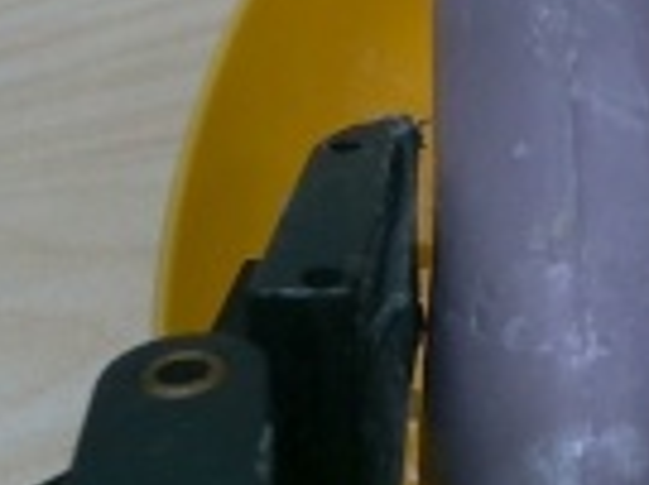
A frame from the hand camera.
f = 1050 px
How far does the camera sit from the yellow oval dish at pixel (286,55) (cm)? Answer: 13.1 cm
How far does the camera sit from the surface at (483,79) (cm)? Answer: 8.8 cm
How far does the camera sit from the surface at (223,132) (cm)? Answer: 12.4 cm
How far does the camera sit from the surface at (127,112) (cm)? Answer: 19.3 cm
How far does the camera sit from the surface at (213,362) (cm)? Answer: 7.3 cm
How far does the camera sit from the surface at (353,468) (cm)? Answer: 7.7 cm
